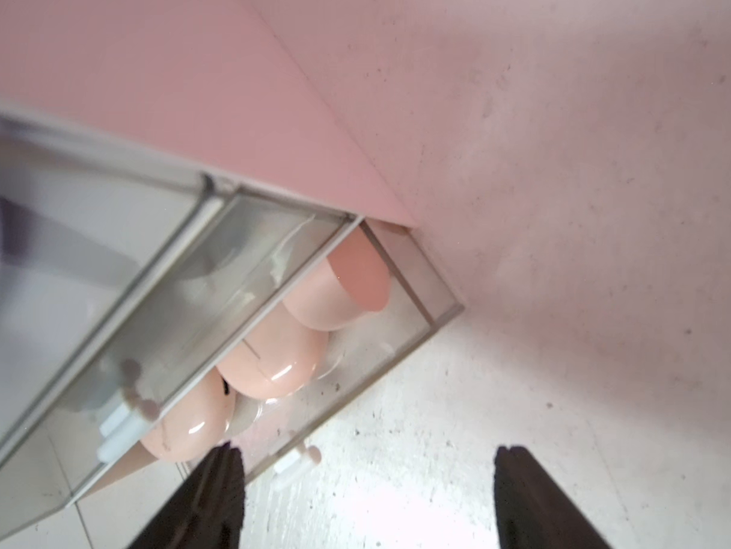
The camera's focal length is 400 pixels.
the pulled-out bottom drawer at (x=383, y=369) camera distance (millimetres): 156
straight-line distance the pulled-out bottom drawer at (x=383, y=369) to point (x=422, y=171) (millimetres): 71
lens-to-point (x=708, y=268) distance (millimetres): 114
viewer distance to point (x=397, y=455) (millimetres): 155
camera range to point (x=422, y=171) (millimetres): 147
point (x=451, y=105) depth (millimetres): 142
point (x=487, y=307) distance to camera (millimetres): 140
